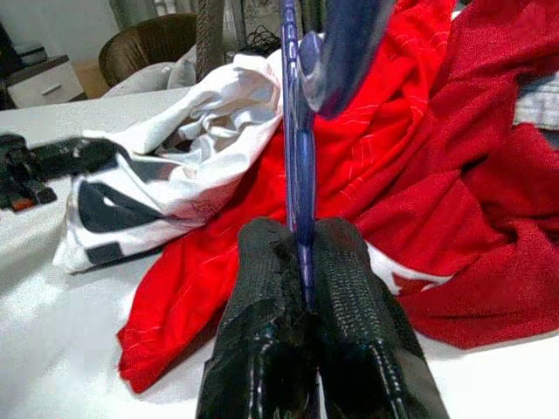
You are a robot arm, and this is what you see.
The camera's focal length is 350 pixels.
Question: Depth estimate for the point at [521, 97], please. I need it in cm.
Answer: 29.2 cm

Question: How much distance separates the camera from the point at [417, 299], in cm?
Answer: 20.5 cm

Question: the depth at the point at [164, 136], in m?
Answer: 0.326 m

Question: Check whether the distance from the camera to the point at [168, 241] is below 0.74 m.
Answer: yes

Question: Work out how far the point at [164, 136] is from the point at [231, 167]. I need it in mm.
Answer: 88 mm

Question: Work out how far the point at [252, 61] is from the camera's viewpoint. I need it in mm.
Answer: 266 mm

